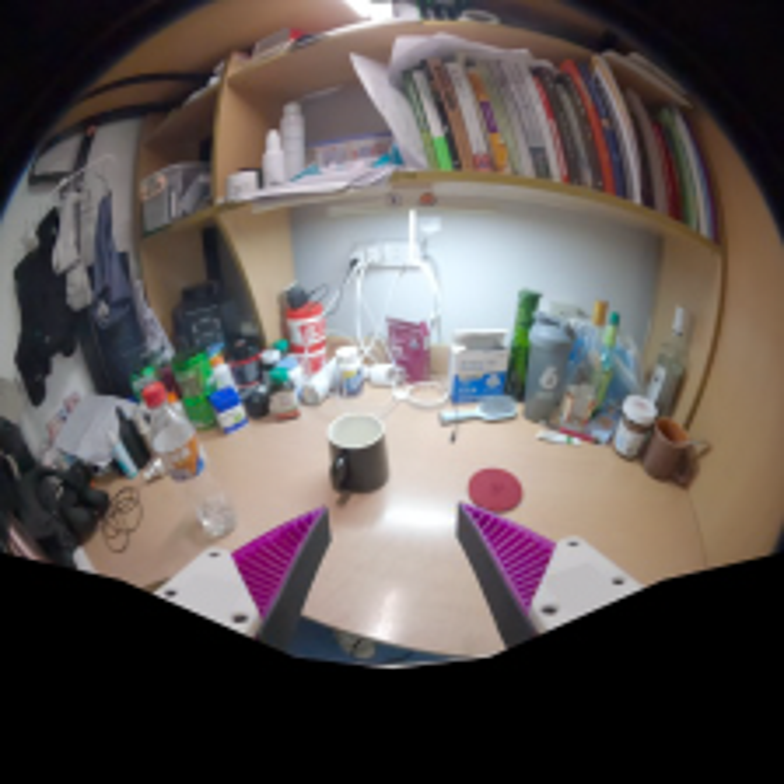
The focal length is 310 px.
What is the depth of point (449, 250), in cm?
75.4
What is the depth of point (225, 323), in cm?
76.1
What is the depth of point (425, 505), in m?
0.46
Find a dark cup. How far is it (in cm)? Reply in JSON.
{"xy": [358, 449], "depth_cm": 43.4}
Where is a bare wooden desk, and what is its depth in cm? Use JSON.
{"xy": [393, 526], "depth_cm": 42.3}
